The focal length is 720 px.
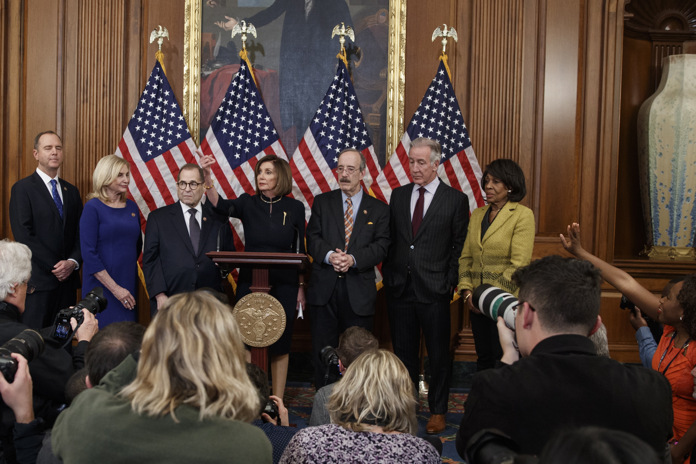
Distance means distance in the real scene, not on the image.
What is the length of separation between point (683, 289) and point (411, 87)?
3453 millimetres

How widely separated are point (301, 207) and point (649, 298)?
7.80ft

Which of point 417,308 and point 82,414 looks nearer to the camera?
point 82,414

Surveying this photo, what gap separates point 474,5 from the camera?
596cm

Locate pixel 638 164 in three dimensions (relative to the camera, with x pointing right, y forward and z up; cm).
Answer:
(259, 658, 60)

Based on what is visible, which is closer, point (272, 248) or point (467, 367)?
point (272, 248)

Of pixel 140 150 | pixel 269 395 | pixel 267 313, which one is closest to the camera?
pixel 269 395

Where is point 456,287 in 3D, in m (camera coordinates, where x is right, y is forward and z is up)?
(0.73, 4.87, -0.37)

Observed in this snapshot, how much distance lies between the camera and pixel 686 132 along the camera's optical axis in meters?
6.03

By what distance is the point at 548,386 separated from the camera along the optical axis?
5.53ft

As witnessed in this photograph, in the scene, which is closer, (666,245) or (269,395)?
(269,395)

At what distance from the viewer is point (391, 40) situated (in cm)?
594

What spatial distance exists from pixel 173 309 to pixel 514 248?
3.18m

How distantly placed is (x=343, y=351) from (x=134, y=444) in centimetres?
167

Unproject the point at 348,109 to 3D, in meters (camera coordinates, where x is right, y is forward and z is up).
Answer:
(0.00, 5.71, 0.98)

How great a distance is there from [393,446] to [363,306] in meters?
2.76

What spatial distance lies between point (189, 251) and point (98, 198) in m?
0.83

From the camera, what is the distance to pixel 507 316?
2.28m

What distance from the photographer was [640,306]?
126 inches

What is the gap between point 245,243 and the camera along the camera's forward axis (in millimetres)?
4785

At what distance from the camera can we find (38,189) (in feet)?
16.1

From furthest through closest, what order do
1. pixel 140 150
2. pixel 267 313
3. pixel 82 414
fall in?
pixel 140 150 → pixel 267 313 → pixel 82 414

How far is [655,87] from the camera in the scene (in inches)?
266
